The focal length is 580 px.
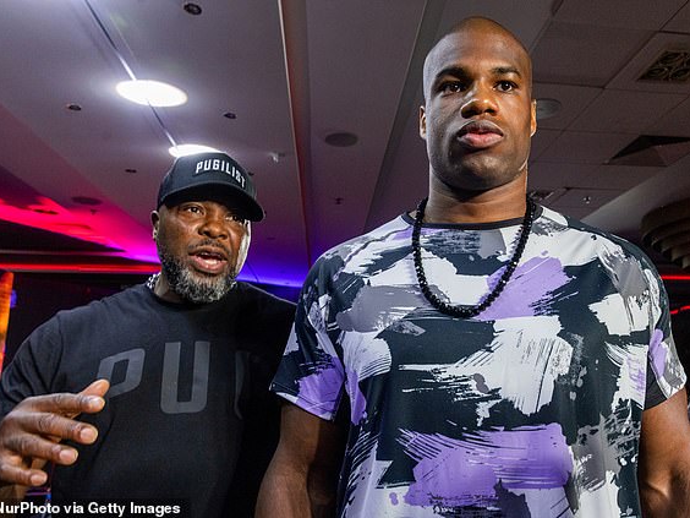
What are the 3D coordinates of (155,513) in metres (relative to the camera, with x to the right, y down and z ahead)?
(-0.40, 0.54, 1.24)

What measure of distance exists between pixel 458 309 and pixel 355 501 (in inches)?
13.9

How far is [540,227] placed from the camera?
3.55 ft

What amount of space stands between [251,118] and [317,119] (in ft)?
1.77

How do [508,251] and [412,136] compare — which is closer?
[508,251]

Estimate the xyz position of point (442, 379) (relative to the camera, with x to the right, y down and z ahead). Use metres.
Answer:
(0.16, 0.19, 0.92)

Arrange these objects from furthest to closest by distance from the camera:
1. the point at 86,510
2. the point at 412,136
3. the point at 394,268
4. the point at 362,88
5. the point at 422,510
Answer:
the point at 412,136 > the point at 362,88 > the point at 86,510 > the point at 394,268 > the point at 422,510

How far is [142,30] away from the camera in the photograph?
135 inches

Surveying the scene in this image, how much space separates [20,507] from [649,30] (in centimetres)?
368

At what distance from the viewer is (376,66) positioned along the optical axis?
3.89m

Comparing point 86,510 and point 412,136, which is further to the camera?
point 412,136

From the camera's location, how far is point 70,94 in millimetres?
4275

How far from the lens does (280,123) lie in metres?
4.64

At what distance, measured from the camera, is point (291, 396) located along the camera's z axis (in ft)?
3.44

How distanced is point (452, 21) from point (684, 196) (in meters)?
4.51

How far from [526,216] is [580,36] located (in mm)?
2797

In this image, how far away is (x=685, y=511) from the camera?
893 millimetres

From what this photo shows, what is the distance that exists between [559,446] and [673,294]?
39.7ft

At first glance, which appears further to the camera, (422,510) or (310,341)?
(310,341)

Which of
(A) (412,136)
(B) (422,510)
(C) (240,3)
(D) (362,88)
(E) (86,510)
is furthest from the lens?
(A) (412,136)

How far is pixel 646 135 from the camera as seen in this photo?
4.79m

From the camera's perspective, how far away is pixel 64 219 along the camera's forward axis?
26.8 ft

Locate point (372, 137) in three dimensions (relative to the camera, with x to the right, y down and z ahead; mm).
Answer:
(237, -1039, 4999)
